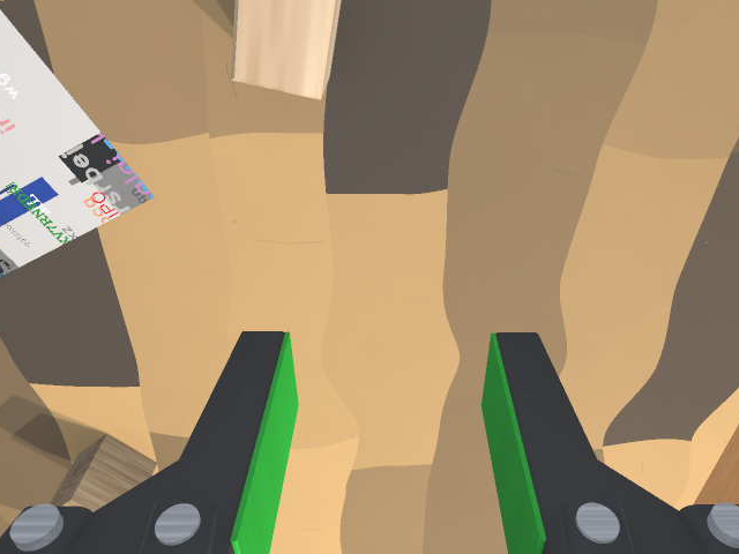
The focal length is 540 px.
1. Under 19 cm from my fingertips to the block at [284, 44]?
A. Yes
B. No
A.
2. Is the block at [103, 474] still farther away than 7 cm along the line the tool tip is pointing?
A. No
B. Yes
B.
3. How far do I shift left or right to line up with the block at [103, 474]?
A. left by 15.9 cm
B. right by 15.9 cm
A.
